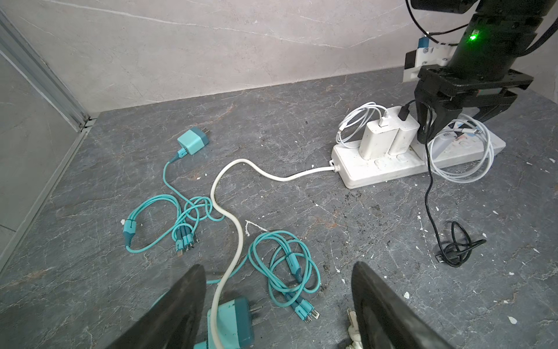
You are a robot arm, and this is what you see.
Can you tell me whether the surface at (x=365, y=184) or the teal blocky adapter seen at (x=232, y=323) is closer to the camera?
teal blocky adapter seen at (x=232, y=323)
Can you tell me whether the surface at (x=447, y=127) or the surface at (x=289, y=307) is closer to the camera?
surface at (x=289, y=307)
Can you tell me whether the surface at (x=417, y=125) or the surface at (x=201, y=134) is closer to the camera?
surface at (x=417, y=125)
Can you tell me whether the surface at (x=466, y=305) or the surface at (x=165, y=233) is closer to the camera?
surface at (x=466, y=305)
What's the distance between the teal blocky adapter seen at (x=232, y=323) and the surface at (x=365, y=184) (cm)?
27.3
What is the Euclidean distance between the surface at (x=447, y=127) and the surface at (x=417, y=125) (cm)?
4.4
